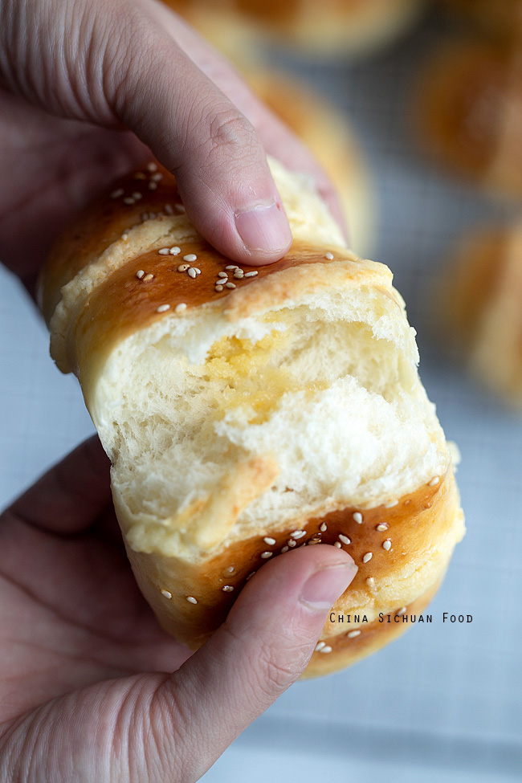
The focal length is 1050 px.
The bun at <254, 409> — how wide is it in reality?
7.1 centimeters.
Along its longest axis, how long is the bun at <254, 409>?
10.5 centimeters.
Camera-to-bun at <254, 409> range?
20.7 centimeters.
